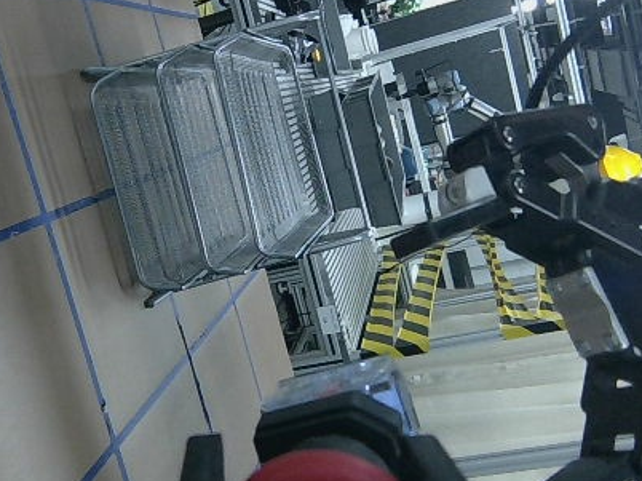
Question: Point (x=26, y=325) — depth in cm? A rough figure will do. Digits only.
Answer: 63

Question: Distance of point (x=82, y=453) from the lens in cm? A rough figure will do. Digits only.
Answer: 68

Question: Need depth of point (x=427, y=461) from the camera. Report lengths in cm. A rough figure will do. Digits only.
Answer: 14

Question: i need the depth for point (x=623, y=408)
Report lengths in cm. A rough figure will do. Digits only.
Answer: 27

